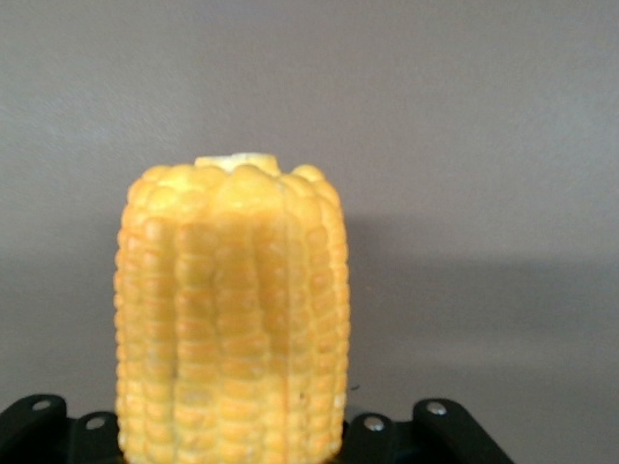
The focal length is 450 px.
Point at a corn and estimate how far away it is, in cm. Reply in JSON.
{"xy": [231, 276], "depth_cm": 7.9}
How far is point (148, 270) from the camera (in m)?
0.08
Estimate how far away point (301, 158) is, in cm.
18.8
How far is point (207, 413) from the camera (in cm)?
8.1
